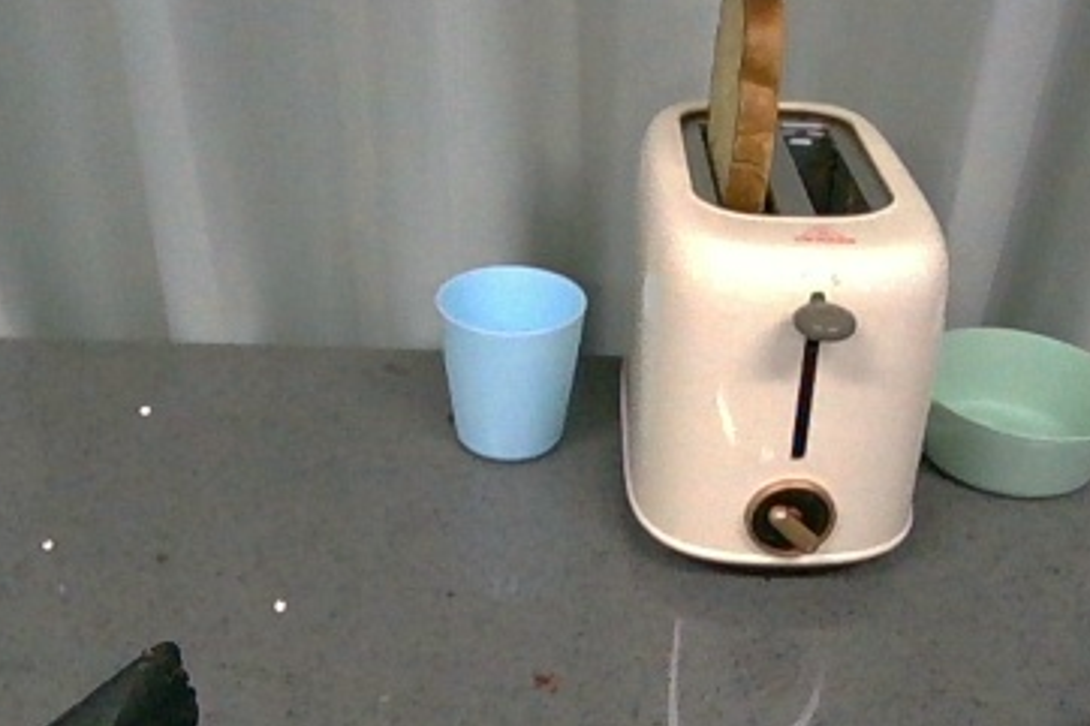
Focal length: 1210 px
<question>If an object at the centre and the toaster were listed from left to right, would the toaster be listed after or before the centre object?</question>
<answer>after</answer>
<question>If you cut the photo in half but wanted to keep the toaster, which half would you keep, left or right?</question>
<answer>right</answer>
